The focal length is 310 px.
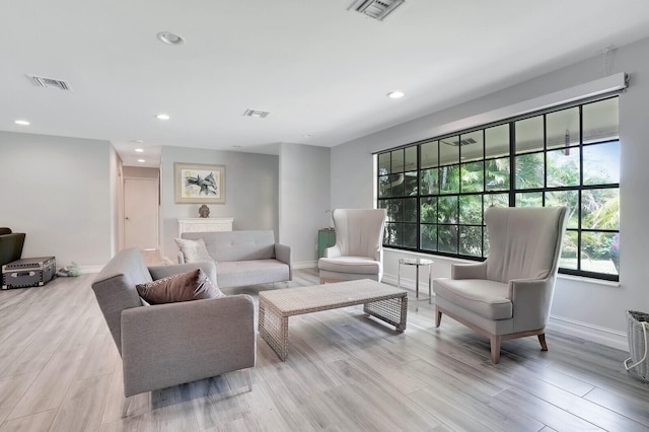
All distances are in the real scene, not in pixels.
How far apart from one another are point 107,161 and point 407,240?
5256 millimetres

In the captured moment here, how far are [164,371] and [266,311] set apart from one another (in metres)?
1.27

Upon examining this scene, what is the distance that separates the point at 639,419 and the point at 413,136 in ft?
11.1

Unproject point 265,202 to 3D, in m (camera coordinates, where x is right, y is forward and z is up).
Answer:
(-1.27, 6.68, 0.29)

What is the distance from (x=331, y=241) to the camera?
5695mm

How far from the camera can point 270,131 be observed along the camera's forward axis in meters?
4.90

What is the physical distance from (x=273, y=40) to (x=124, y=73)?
4.85ft

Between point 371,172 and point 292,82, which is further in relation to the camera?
point 371,172

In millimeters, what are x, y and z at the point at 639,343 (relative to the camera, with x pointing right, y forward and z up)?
(1998, 1977, -808)

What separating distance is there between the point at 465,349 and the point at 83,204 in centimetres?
610

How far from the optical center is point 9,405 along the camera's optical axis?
172cm

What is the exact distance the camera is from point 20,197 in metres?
4.95

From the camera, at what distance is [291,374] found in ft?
6.77

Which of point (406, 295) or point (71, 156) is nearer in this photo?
point (406, 295)

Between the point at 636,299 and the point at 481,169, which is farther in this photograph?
the point at 481,169

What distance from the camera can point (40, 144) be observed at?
5.05m

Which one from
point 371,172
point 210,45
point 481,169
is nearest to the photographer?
point 210,45

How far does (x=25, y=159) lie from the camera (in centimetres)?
498

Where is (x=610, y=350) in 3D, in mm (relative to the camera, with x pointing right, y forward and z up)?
(2204, 2396, -1034)

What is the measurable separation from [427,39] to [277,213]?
16.7 feet

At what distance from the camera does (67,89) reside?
3109 mm

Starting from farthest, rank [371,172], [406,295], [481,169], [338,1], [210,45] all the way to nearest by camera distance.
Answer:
[371,172] > [481,169] > [406,295] > [210,45] > [338,1]

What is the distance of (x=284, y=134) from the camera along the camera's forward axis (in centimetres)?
513
